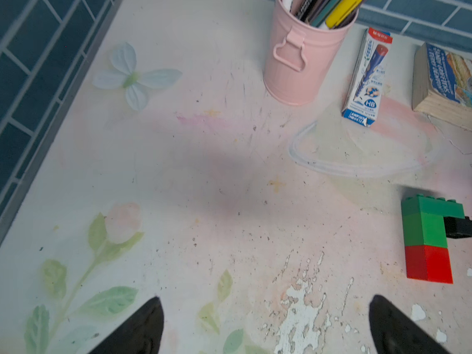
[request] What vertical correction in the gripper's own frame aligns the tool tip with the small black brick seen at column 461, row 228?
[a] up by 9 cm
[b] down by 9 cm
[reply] b
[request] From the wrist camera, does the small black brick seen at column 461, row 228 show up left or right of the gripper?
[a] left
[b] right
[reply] b
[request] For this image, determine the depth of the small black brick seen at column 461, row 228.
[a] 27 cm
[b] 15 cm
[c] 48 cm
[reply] a
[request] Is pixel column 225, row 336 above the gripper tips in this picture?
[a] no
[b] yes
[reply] a
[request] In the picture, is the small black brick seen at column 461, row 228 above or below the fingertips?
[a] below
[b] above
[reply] b
